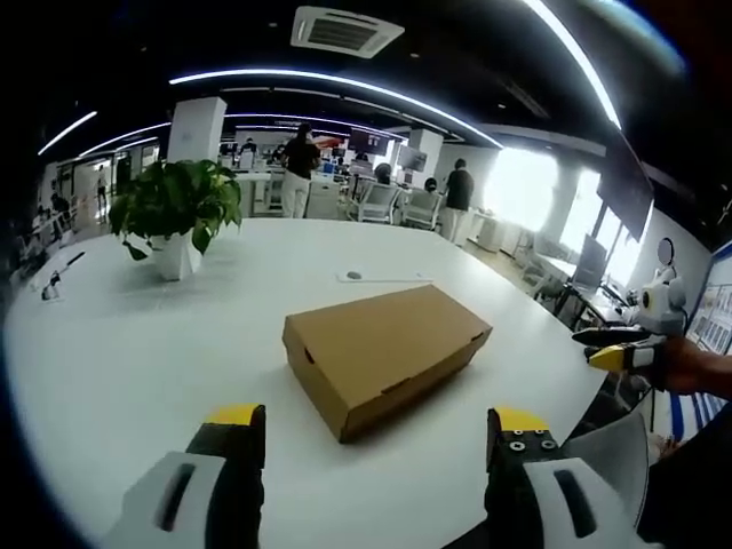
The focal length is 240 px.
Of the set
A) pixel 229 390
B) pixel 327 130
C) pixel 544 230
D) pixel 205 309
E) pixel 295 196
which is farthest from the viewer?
pixel 327 130

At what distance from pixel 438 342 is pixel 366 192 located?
8.563 feet

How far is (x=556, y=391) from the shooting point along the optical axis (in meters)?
0.387

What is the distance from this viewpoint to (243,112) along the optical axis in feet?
12.673

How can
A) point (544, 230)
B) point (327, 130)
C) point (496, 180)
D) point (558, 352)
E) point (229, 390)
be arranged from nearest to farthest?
point (229, 390)
point (558, 352)
point (544, 230)
point (496, 180)
point (327, 130)

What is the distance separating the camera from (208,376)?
10.86 inches

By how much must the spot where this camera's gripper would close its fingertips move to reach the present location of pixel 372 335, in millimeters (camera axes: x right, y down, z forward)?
(-4, -2, 179)

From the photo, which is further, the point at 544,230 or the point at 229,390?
the point at 544,230

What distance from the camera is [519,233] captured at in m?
4.001

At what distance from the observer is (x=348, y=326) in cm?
30.8

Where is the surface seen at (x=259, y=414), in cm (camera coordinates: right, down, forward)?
(-5.5, 5.5, 9.3)

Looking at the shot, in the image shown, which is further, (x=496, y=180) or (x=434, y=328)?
(x=496, y=180)

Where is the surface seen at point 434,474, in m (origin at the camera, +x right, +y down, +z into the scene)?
(0.070, 0.219, 0.234)

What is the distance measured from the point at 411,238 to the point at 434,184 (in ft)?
7.213

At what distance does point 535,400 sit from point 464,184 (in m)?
3.287

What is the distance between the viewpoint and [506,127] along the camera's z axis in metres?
3.191

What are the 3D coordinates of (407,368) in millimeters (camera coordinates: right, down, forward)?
(35, 81, 264)

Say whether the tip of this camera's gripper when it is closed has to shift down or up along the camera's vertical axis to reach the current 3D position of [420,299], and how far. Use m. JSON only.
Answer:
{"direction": "up", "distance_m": 0.047}

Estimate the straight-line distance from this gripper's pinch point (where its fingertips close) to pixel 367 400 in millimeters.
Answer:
106

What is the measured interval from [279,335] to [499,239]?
4.789 m

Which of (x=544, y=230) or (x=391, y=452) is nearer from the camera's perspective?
(x=391, y=452)

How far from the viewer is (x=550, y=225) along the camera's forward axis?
345.2 centimetres

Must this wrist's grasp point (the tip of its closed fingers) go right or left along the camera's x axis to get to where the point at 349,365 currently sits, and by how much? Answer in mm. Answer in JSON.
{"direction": "left", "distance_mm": 27}

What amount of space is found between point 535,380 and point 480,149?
5.792 meters

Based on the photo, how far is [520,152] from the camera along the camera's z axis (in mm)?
3646

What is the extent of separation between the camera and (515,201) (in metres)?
4.027

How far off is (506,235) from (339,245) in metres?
4.555
